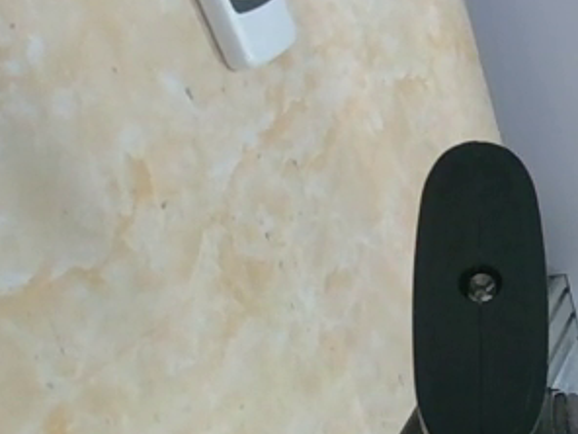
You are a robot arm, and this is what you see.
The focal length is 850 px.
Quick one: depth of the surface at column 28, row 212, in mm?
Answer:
355 mm
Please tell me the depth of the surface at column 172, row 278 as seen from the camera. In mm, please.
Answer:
409 mm
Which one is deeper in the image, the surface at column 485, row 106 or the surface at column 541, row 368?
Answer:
the surface at column 485, row 106
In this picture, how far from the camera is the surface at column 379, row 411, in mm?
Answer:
530 mm
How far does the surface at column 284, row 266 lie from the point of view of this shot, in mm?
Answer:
474 mm
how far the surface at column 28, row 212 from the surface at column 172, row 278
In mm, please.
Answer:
76 mm
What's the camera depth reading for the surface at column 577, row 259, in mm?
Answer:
827 mm
